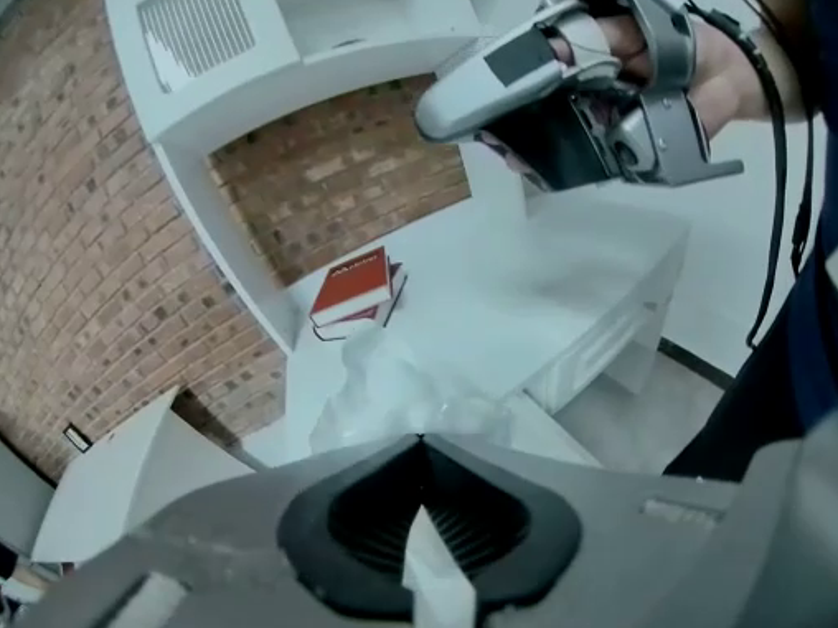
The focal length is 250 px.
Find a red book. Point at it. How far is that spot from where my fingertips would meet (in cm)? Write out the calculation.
Where the fingertips would meet: at (430, 422), depth ≈ 11.0 cm
Red book: at (357, 285), depth ≈ 46.9 cm
Forward = object depth - fingertip depth = 46.9 - 11.0 = 35.9 cm
Right of the fingertips ≈ -11.5 cm
Down from the fingertips ≈ -9.5 cm
Straight-line distance = √(forward² + right² + down²) = √(35.9² + (-11.5)² + (-9.5)²) = 38.9 cm
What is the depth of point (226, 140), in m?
0.444
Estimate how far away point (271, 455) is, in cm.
81.0
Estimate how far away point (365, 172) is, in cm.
66.4
